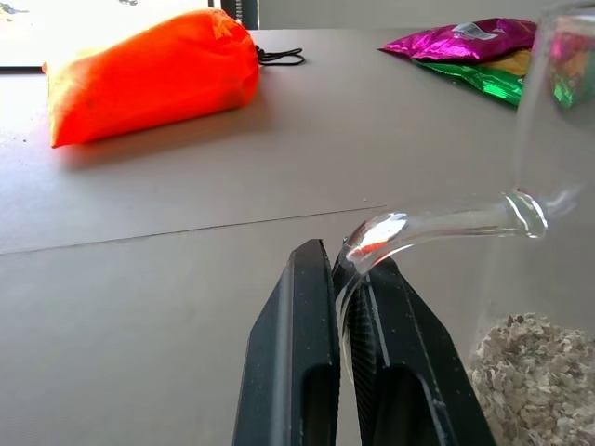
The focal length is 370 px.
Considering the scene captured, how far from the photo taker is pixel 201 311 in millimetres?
163

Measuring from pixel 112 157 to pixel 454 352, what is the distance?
25.8 centimetres

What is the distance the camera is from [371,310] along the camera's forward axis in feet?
0.219

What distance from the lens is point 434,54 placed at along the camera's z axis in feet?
1.305

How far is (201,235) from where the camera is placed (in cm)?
20.0

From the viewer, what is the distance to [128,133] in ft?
0.918

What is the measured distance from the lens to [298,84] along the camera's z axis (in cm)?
37.4

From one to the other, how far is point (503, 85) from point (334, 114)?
163mm

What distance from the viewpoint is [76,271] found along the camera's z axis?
178 mm

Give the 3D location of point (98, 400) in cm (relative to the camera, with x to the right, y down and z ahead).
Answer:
(-7.3, 6.4, 13.2)

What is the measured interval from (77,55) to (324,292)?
29.1 cm

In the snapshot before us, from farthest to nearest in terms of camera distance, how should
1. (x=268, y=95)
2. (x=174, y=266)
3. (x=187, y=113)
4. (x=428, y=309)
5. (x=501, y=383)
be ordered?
(x=268, y=95) > (x=187, y=113) > (x=174, y=266) > (x=501, y=383) > (x=428, y=309)

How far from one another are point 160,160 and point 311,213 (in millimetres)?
117

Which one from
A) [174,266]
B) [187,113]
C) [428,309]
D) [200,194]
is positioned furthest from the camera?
[187,113]

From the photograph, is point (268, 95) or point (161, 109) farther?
point (268, 95)

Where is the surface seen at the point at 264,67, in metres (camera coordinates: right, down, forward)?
(-0.037, -0.176, 0.408)

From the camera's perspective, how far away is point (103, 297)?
6.57 inches

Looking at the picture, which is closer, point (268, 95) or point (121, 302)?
point (121, 302)

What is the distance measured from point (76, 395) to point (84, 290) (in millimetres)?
52

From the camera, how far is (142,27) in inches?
10.88

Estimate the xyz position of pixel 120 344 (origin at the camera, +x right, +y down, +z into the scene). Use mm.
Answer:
(-73, 49, 149)

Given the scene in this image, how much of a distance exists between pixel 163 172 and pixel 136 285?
97mm

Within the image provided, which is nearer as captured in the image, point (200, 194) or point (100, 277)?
point (100, 277)
